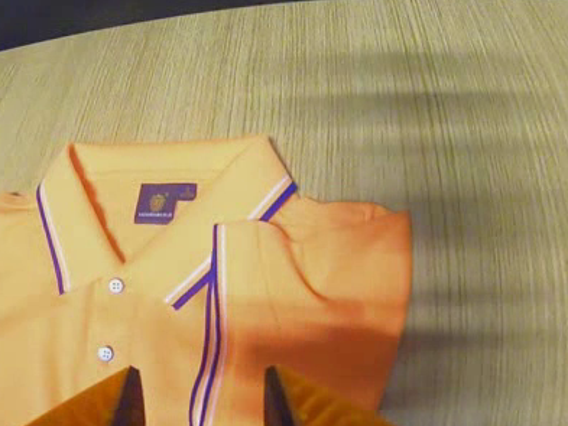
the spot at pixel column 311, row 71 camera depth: 30.3 centimeters.
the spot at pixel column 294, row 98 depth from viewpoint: 29.5 centimeters.
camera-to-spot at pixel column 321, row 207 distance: 25.4 centimeters.
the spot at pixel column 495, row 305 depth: 21.6 centimeters.
